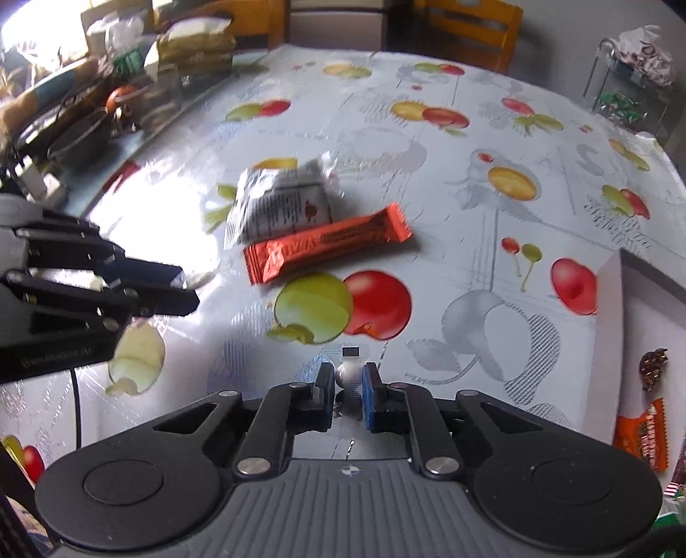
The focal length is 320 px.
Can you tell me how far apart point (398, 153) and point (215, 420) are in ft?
0.99

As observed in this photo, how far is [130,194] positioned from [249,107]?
204mm

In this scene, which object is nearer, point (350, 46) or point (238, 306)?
point (238, 306)

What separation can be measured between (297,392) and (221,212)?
0.734ft

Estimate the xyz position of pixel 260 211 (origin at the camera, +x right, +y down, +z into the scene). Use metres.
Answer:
(-0.070, -0.064, 0.233)

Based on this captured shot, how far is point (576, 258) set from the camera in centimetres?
23.0

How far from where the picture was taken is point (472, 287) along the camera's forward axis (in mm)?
218

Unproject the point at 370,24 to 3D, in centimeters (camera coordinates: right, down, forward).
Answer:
(6.7, -91.5, 79.6)

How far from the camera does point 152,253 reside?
0.797 feet

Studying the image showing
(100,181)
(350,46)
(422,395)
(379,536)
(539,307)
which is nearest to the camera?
(379,536)

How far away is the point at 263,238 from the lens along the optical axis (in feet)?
0.77

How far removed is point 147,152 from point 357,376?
0.41 meters

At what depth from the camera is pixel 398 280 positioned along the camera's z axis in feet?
0.73

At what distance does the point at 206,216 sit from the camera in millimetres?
264

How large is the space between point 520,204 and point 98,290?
1.065 feet

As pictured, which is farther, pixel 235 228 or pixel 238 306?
pixel 235 228

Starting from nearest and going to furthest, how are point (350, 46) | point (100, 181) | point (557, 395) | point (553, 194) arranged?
point (557, 395) < point (553, 194) < point (100, 181) < point (350, 46)

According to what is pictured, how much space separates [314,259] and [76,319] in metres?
0.16

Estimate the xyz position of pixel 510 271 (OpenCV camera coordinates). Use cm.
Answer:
(12.3, -1.7, 22.5)

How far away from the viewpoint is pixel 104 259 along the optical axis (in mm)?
141

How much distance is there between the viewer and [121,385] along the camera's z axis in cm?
18.2

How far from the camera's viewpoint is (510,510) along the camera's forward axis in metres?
0.04

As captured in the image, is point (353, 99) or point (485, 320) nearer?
point (485, 320)
